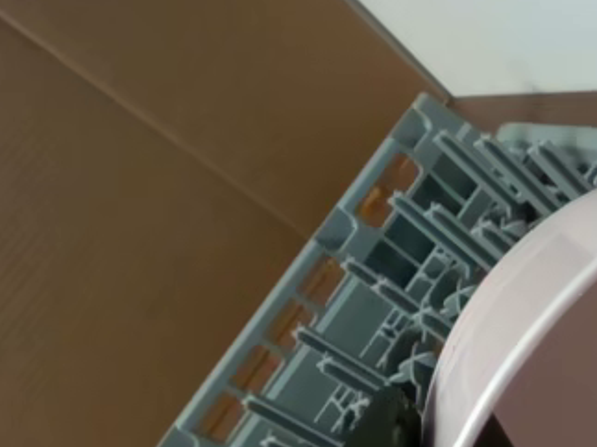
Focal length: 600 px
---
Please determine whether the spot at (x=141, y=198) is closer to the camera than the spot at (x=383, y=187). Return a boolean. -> false
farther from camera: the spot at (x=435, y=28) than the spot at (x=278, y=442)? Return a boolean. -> true
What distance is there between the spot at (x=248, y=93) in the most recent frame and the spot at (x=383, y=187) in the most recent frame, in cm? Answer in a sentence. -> Measured point to point, the spot at (x=248, y=93) in the most recent frame and the spot at (x=383, y=187) in the most recent frame are 19.9 cm apart.
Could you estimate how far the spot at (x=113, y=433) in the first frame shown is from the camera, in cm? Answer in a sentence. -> The camera sees the spot at (x=113, y=433) in the first frame shown at a depth of 60.8 cm.
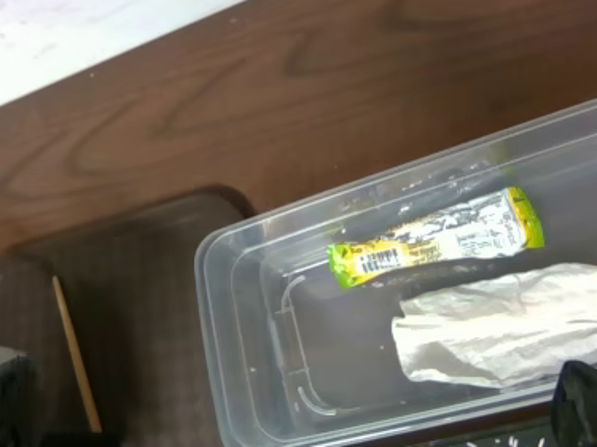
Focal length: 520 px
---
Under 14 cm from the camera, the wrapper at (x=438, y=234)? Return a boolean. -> false
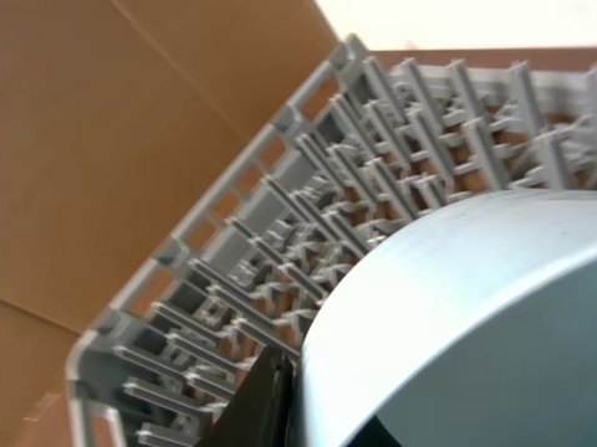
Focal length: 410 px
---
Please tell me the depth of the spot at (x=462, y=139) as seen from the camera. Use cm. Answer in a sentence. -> The distance from the camera to the spot at (x=462, y=139) is 37.5 cm.
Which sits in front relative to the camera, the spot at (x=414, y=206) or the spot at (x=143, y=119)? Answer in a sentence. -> Depth-wise, of the spot at (x=414, y=206) and the spot at (x=143, y=119), the nearer is the spot at (x=414, y=206).
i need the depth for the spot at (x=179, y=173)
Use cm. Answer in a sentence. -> The distance from the camera to the spot at (x=179, y=173) comes out to 57.6 cm.
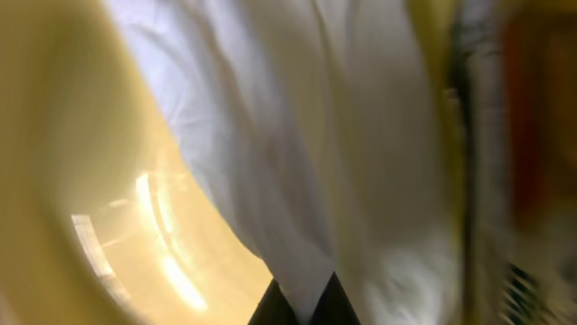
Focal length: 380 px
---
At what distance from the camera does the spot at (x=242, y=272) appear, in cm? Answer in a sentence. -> From the lens, the spot at (x=242, y=272) is about 11.2 cm away.
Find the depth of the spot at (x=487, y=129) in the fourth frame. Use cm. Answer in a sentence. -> The spot at (x=487, y=129) in the fourth frame lies at roughly 9.2 cm from the camera.
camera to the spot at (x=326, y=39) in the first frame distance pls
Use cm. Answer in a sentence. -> The picture puts the spot at (x=326, y=39) in the first frame at a depth of 59.7 cm.
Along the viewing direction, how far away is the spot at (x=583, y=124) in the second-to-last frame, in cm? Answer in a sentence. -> In camera coordinates, the spot at (x=583, y=124) in the second-to-last frame has a depth of 28.3 cm.
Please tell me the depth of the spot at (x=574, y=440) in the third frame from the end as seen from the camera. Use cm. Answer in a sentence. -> The spot at (x=574, y=440) in the third frame from the end has a depth from the camera of 8.9 cm.
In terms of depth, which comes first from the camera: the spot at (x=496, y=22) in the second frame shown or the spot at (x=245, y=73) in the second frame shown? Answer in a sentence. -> Of the spot at (x=496, y=22) in the second frame shown and the spot at (x=245, y=73) in the second frame shown, the one in front from the camera's view is the spot at (x=496, y=22) in the second frame shown.
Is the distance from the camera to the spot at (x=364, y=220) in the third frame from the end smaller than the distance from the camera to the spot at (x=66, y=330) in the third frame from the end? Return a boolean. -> true
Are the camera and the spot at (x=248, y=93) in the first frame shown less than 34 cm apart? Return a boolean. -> false
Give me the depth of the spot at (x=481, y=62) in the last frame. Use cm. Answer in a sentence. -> The depth of the spot at (x=481, y=62) in the last frame is 8.7 cm.
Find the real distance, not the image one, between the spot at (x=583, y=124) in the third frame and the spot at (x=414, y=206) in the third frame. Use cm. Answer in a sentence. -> In the real scene, the spot at (x=583, y=124) in the third frame and the spot at (x=414, y=206) in the third frame are separated by 13.2 cm, point to point.
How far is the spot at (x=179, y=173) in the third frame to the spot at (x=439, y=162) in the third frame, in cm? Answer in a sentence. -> The straight-line distance between the spot at (x=179, y=173) in the third frame and the spot at (x=439, y=162) in the third frame is 37.1 cm.
